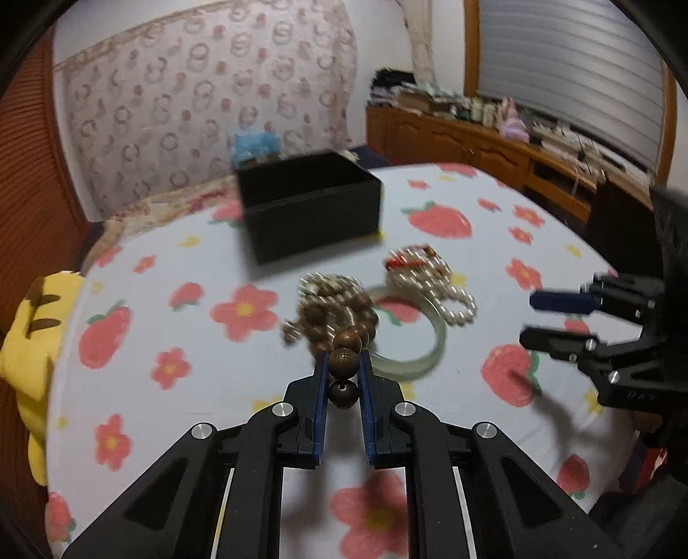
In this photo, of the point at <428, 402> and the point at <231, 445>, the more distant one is the point at <428, 402>.
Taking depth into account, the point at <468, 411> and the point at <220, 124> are 2.143 metres apart.
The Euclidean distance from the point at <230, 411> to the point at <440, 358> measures 0.137 metres.
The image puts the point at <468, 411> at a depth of 0.134 metres.
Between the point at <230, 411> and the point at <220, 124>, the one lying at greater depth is the point at <220, 124>.
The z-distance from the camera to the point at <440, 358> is 0.162 metres.
